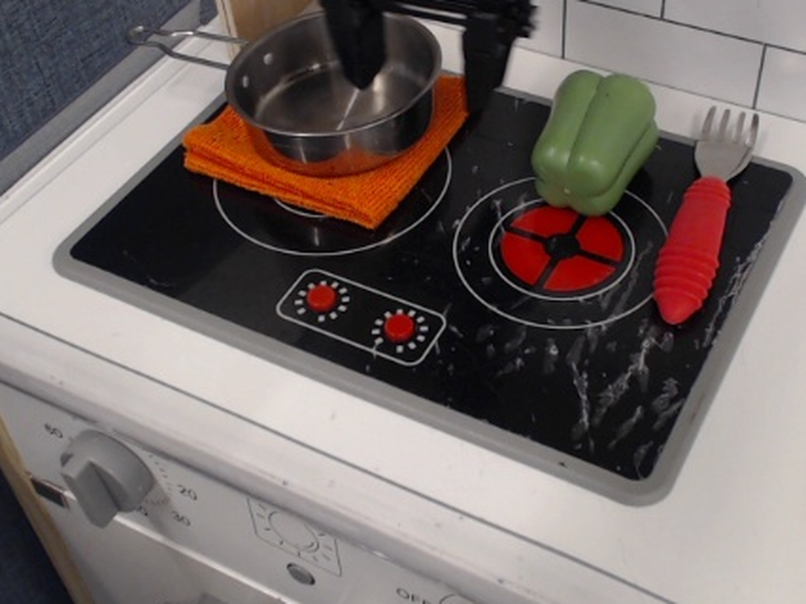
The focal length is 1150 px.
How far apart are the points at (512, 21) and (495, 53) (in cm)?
1.5
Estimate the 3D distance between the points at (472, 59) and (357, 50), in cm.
5.5
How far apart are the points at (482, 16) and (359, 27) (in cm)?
6.2
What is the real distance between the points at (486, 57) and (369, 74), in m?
0.067
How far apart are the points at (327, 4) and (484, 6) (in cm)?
6.9
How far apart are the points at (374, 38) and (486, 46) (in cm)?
6.6
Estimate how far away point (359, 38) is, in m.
0.494
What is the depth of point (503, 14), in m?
0.460
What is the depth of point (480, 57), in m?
0.472
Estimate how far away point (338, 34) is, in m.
0.490
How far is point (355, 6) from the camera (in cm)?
48.1
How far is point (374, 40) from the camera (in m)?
0.510
